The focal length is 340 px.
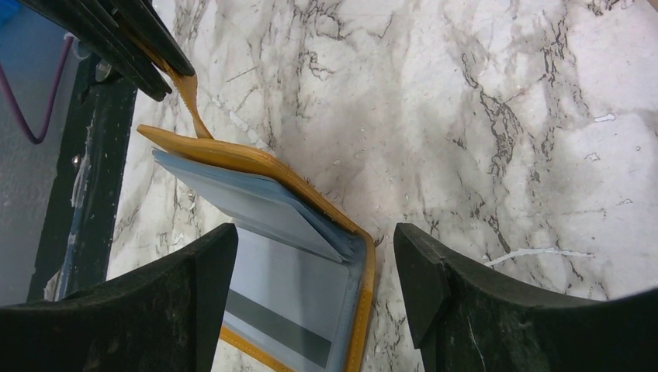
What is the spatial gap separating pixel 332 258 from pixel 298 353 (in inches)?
1.98

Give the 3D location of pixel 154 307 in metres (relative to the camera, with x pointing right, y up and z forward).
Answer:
(-0.041, -0.027, 0.077)

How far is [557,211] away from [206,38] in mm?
287

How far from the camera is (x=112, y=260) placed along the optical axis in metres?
0.281

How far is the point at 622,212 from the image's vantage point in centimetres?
12.7

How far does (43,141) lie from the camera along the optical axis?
400 mm

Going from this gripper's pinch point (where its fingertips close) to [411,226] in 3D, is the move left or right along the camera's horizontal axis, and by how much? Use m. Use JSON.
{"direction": "right", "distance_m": 0.039}

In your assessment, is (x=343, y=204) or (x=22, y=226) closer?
(x=343, y=204)

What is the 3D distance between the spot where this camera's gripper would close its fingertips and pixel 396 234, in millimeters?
36

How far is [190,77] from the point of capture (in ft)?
0.404

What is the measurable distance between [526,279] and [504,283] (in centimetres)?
7.1

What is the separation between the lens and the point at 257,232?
0.194 metres

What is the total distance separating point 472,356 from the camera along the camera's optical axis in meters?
0.072

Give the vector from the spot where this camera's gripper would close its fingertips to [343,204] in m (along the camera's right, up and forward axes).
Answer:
(0.013, 0.010, 0.037)

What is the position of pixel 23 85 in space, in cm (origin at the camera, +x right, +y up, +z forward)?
(-44.2, 14.8, 47.8)

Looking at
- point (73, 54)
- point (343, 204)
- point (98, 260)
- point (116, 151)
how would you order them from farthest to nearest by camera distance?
point (73, 54) > point (116, 151) > point (98, 260) > point (343, 204)

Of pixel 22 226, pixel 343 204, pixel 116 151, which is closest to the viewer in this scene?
pixel 343 204

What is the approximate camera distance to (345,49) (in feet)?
0.689

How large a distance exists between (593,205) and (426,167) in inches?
2.72

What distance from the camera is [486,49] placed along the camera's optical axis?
167mm

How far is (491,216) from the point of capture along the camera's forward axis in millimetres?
148

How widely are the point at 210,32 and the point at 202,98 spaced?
0.210 ft

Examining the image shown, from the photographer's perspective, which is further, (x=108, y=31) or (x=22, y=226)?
(x=22, y=226)

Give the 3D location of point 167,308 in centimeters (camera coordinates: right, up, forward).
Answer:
(-4.1, -3.0, 8.4)

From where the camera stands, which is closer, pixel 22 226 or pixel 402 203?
pixel 402 203

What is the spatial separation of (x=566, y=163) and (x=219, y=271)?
0.146 metres

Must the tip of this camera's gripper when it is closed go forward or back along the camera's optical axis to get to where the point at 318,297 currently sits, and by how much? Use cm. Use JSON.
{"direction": "forward", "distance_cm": 1.8}
